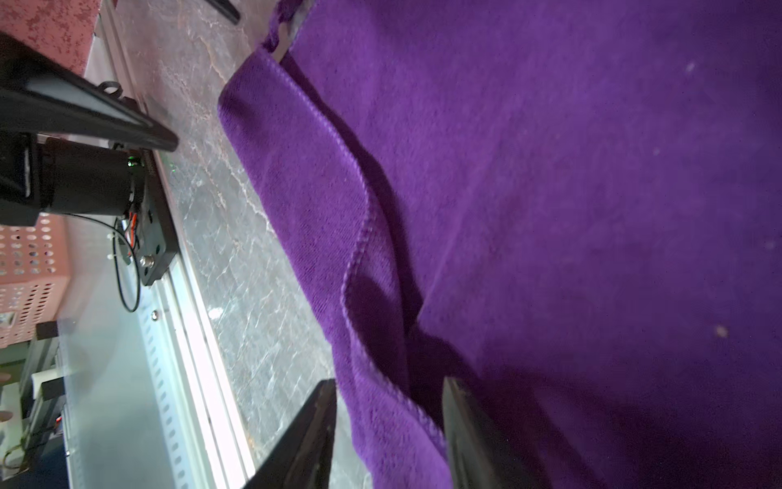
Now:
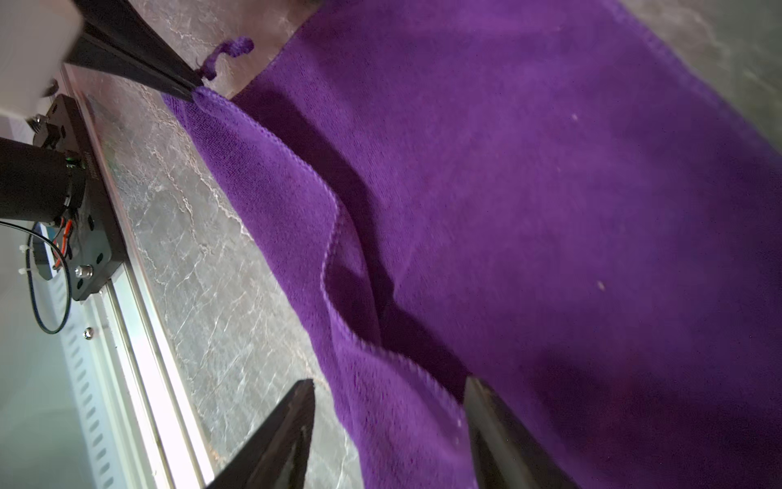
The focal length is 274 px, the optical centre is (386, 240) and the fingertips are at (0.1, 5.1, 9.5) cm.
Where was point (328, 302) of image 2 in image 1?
[347, 319]
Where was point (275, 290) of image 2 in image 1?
[297, 291]
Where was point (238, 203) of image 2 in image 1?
[272, 202]
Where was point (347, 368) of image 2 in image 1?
[364, 400]
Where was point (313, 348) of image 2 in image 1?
[334, 363]
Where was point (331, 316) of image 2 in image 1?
[350, 336]
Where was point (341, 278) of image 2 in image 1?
[366, 292]
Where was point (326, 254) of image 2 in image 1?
[349, 264]
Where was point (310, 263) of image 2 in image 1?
[335, 272]
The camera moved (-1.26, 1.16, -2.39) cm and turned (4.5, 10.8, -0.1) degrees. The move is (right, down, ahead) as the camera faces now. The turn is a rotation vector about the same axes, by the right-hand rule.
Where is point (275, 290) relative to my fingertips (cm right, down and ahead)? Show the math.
In image 1: (297, 291)
Lens distortion: small
With the camera's turn undone = (297, 291) rotated by (-4.5, -10.8, 0.1) degrees = (233, 319)
Shift in x = 233 − 275 = -42 px
Pixels from centre = 233 − 386 = -153 px
Depth = (focal length × move right − pixels from centre × move ahead) ÷ shift = (274 × (-1.26) − (-153) × (-2.39)) ÷ (-42) = (-345.24 − 365.67) ÷ (-42) = -710.91 ÷ (-42) = 16.9 cm
Right of the camera ≈ -6.8 cm
Down from the camera ≈ 2.9 cm
From the fingertips = (right, down, depth) − fingertips = (-6.8, 2.9, 16.9) − (0.1, 5.1, 9.5) = (-6.9, -2.2, 7.4) cm
If I closed now, would that point be between the fingertips? no
